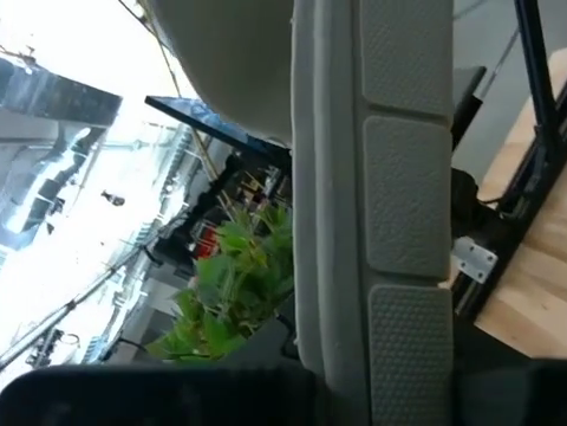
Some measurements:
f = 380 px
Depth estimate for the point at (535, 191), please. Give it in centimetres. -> 54.1 centimetres
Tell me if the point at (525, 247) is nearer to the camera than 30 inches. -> yes
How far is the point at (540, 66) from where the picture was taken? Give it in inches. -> 19.9 inches
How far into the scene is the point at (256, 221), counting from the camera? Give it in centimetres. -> 44.0 centimetres
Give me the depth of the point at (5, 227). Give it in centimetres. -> 346.0 centimetres
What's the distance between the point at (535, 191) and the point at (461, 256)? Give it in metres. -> 0.162 metres
